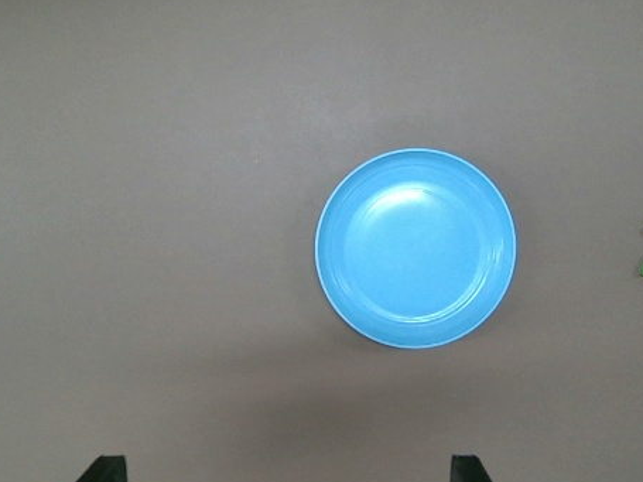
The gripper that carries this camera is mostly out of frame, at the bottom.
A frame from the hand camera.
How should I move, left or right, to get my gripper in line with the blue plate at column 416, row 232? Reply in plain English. To line up with the blue plate at column 416, row 232, the gripper must shift right.
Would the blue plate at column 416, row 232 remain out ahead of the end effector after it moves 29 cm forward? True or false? true
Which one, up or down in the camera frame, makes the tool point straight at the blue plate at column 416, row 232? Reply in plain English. Pointing the TCP at the blue plate at column 416, row 232 means moving it in the image up.
